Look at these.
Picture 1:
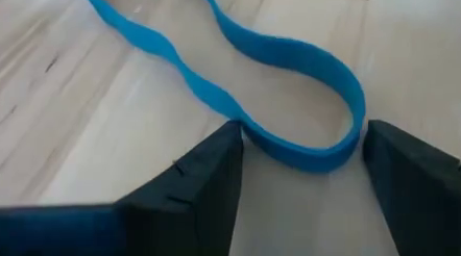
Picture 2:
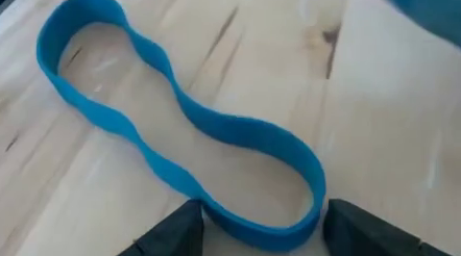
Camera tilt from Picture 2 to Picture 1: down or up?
down
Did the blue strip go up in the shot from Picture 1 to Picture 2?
no
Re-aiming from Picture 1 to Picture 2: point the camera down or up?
up
